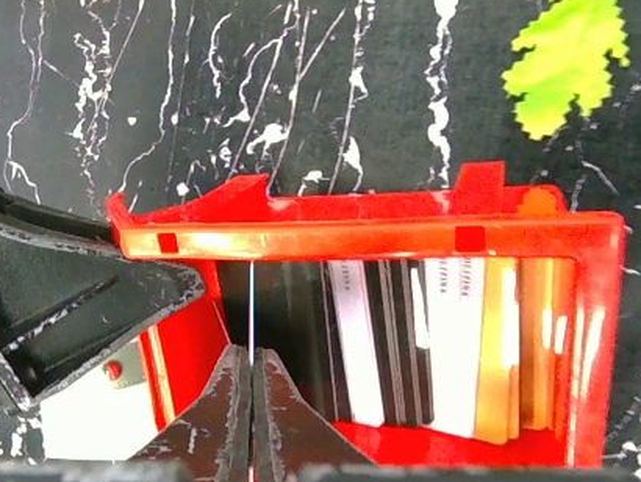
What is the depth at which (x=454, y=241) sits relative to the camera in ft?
0.532

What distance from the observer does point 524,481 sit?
35 mm

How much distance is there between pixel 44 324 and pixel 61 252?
0.026m

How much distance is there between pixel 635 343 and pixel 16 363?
232mm

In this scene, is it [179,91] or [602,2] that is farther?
[179,91]

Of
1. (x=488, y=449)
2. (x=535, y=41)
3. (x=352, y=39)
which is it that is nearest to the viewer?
(x=488, y=449)

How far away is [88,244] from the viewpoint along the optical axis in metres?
0.212

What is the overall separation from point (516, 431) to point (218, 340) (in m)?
0.131

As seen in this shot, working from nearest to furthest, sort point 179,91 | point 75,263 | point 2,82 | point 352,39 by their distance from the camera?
point 75,263, point 352,39, point 179,91, point 2,82

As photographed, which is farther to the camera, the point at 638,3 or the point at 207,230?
the point at 638,3

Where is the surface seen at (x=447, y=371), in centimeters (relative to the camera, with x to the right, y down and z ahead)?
(5.1, 5.3, 24.9)

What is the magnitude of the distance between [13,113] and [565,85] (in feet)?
0.965

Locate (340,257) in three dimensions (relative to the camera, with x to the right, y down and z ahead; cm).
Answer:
(0.5, 0.5, 17.3)

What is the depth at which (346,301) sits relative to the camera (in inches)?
10.33

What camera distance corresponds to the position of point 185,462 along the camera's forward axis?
78 millimetres

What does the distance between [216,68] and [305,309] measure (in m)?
0.129

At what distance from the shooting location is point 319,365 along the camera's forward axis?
270mm

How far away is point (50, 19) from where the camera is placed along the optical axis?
1.122 feet

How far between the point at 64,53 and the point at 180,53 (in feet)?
0.251

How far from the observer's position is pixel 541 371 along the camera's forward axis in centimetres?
24.0

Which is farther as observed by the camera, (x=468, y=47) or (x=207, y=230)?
(x=468, y=47)

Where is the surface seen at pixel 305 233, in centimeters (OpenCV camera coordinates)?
(-0.4, -0.2, 17.3)

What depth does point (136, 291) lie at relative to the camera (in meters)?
0.225
